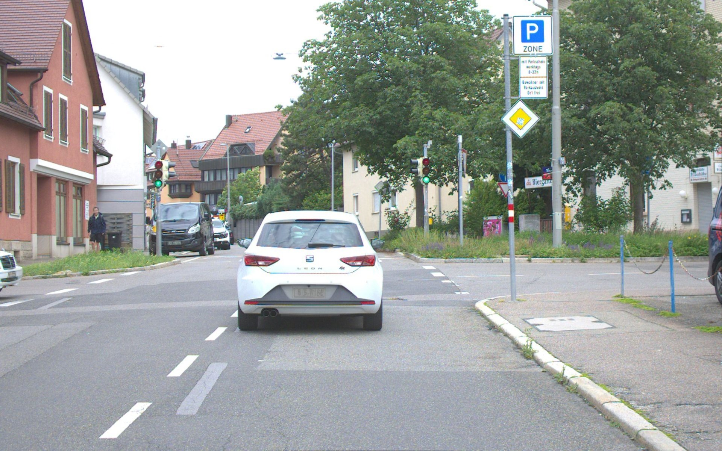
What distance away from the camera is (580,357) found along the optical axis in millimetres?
12428

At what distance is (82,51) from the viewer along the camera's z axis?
1764 inches

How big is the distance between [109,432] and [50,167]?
33.0 meters

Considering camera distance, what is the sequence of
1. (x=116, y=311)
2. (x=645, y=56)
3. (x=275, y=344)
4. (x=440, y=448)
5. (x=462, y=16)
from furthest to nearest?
(x=462, y=16) > (x=645, y=56) > (x=116, y=311) > (x=275, y=344) > (x=440, y=448)

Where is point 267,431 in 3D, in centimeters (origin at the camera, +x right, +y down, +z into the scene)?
(-61, 141, 866)

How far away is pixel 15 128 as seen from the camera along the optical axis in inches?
1483

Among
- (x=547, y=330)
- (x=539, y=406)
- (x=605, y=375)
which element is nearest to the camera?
(x=539, y=406)

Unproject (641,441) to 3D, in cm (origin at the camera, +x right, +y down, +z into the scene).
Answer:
(183, 142, 833)

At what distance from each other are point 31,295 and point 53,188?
19675 millimetres

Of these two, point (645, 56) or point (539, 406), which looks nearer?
point (539, 406)

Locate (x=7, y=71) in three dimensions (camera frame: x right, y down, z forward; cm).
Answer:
(-1017, -428, 3729)

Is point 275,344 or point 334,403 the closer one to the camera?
point 334,403

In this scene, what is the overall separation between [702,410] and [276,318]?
640 centimetres

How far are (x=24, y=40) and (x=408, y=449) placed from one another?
3582 cm

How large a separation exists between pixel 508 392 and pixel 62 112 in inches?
1326

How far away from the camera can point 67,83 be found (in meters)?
42.6

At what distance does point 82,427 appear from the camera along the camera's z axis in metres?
8.90

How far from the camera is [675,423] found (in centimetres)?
878

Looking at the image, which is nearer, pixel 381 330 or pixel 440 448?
pixel 440 448

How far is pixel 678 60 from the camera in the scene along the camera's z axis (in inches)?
1422

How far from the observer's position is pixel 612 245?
3394 cm

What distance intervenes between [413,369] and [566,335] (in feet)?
9.97

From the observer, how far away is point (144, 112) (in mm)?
59817
